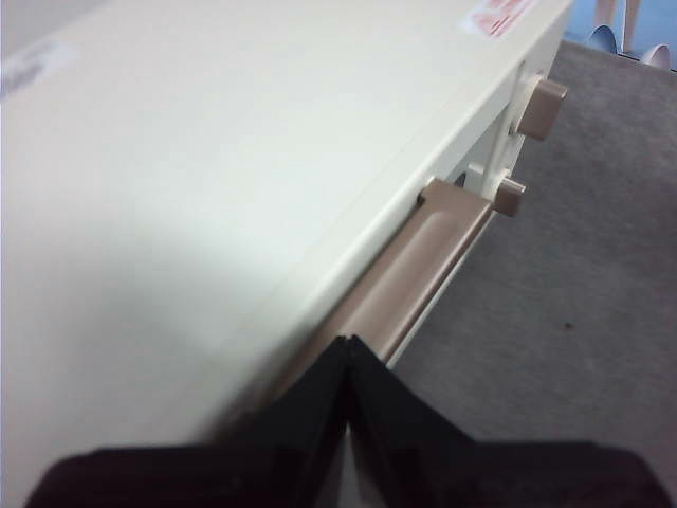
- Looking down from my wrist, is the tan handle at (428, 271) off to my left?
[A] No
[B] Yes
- A
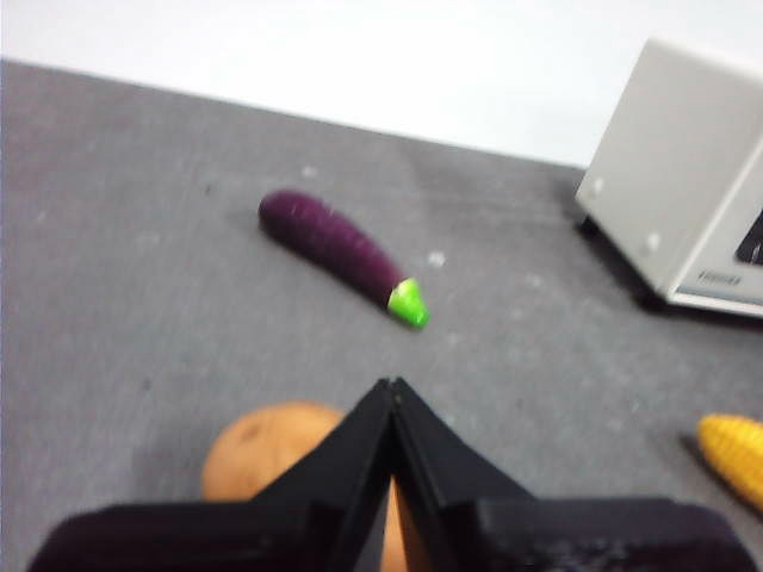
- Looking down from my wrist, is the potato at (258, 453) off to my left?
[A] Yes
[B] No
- A
